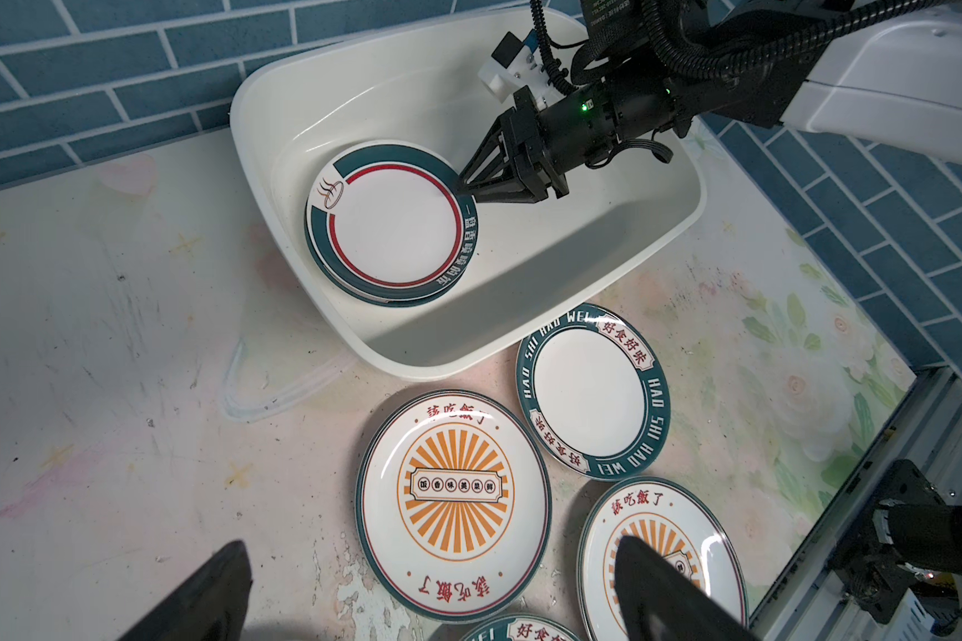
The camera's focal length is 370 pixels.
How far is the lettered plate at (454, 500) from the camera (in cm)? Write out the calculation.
Physical size ≈ 17.8 cm
Edge pixels: (355, 506), (550, 506)
Size in pixels = 550 − 355 = 195 px
Depth = focal length × physical size ÷ size in pixels = 370 × 17.8 ÷ 195 = 33.8 cm
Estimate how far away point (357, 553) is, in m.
0.317
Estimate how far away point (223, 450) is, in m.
0.320
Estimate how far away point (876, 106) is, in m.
0.219
